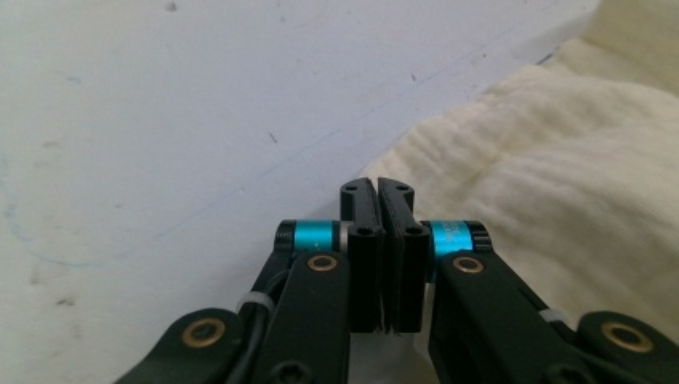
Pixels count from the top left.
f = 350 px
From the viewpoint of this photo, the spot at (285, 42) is 164 mm away.
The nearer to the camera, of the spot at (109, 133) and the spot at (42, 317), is the spot at (42, 317).
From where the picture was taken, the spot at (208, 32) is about 167 mm away.
